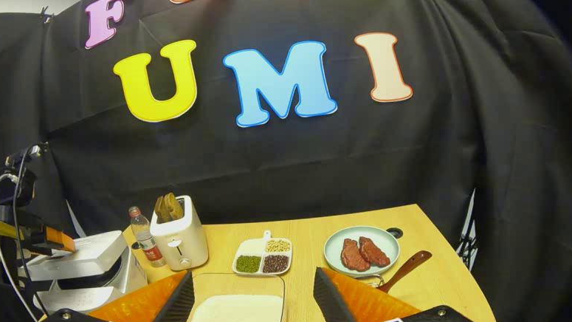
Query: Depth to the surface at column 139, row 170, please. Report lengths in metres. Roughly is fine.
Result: 0.81 metres or so.
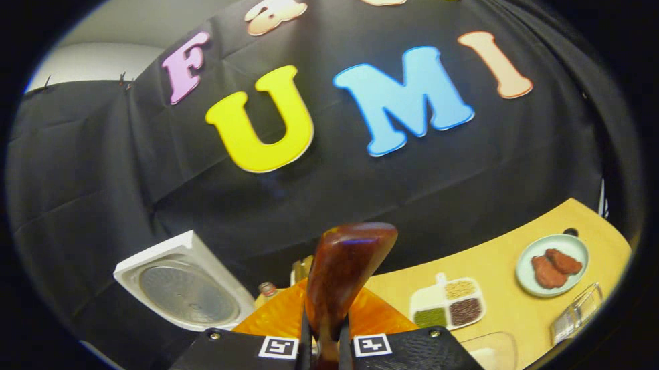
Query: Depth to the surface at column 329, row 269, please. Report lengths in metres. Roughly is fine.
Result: 0.07 metres or so.
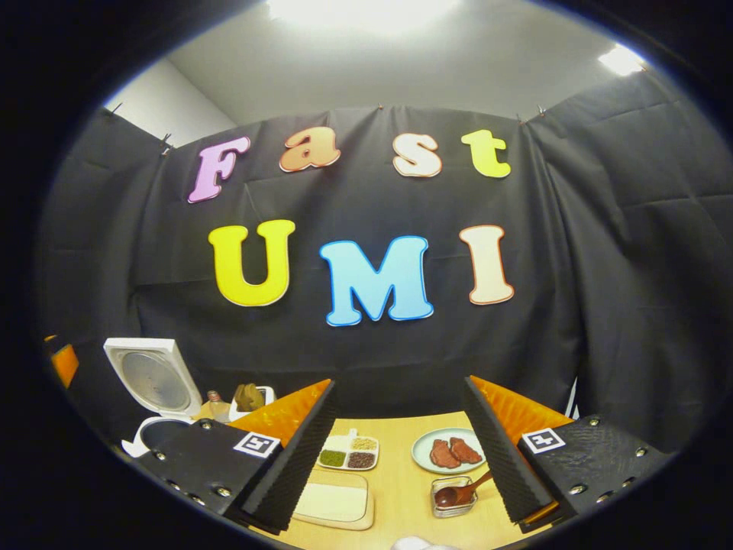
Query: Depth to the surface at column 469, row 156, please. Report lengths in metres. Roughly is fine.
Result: 0.87 metres or so.
